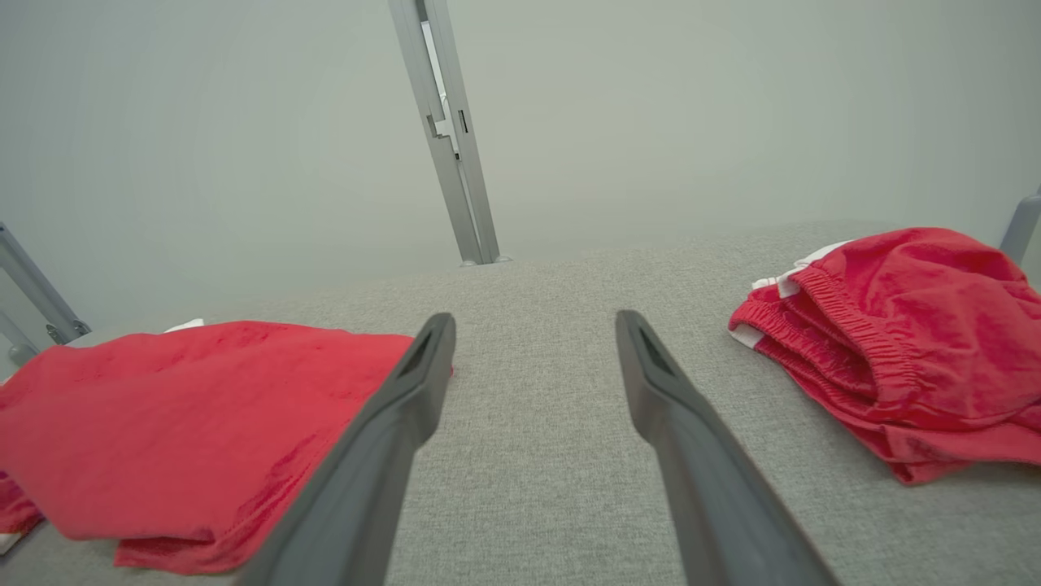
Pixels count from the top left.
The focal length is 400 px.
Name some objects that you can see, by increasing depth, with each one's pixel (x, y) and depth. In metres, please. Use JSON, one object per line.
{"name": "red cloth", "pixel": [925, 344], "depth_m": 0.183}
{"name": "red cloth", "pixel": [185, 448], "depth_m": 0.223}
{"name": "grey metal post", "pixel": [412, 50], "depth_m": 0.597}

